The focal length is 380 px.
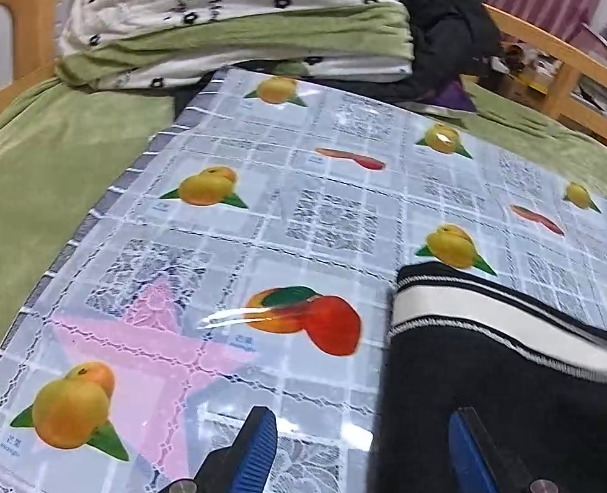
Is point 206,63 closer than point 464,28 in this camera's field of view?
Yes

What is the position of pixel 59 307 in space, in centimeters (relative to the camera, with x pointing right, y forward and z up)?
(-18.3, 24.0, -3.5)

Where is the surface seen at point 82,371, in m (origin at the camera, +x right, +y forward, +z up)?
(-0.145, 0.206, -0.071)

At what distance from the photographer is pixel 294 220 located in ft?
1.145

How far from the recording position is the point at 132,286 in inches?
10.40

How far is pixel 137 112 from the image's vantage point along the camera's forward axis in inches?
20.44

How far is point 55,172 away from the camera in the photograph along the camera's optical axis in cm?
38.1

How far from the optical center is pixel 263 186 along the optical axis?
0.380 m

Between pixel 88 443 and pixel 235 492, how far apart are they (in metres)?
0.156

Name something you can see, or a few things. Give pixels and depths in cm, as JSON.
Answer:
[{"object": "black pants", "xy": [529, 446], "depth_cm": 17.3}, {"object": "wooden bed rail", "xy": [605, 73], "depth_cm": 76.2}, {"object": "glossy fruit-print cloth", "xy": [258, 234], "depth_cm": 32.5}]

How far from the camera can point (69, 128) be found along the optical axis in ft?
1.539

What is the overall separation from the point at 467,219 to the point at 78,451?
1.331 feet

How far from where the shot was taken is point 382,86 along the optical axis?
1.893ft

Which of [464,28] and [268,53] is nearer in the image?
[268,53]

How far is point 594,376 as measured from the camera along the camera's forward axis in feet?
0.690

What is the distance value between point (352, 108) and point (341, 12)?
16.7 cm

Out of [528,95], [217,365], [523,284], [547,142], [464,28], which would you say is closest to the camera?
[217,365]
